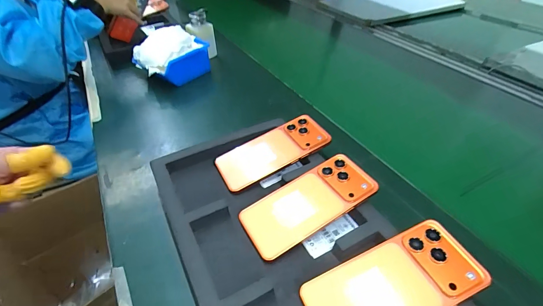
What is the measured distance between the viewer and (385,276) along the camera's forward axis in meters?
0.288

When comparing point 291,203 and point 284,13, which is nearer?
point 291,203

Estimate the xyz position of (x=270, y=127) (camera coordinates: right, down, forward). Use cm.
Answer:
(-0.2, -4.1, 48.0)

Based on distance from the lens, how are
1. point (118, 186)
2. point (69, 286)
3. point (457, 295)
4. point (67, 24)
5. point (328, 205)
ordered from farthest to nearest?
point (69, 286) → point (67, 24) → point (118, 186) → point (328, 205) → point (457, 295)

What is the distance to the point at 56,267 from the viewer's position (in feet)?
2.781

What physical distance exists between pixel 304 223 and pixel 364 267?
7.8 cm

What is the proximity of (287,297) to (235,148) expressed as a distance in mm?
231

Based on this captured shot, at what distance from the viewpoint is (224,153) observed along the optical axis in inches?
17.80

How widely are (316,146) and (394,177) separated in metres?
0.123

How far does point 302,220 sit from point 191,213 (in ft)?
0.433

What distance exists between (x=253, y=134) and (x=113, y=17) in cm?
54.3

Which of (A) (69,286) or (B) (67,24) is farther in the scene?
(A) (69,286)

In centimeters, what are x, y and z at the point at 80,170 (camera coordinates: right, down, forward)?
(-56.5, 5.3, 87.7)

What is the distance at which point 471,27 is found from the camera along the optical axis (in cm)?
110.1

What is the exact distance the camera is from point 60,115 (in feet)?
2.700

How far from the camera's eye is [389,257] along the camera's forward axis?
29.9 centimetres

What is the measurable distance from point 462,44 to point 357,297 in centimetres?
117.3

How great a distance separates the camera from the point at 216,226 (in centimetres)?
35.7

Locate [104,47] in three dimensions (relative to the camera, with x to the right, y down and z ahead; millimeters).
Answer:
(-428, -270, 757)

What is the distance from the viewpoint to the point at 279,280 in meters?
0.309

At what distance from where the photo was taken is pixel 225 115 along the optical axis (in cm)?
61.7

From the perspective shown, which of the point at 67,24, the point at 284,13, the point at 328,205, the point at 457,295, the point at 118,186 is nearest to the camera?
the point at 457,295

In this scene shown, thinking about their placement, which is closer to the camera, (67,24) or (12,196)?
(12,196)
